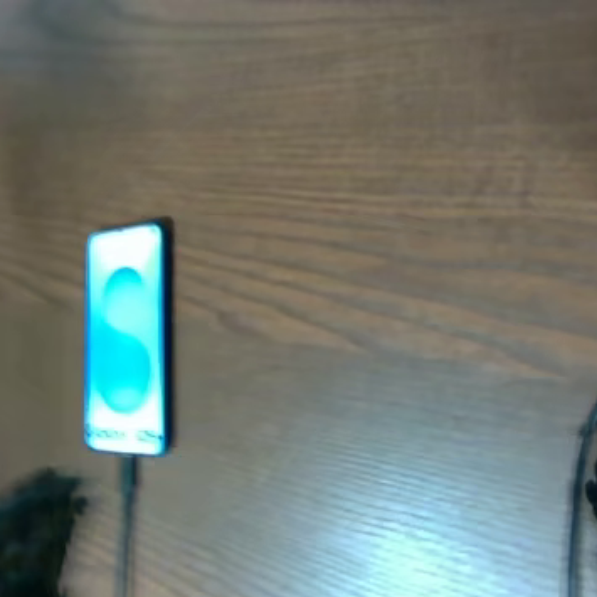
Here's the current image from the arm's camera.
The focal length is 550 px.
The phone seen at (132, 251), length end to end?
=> 158 millimeters
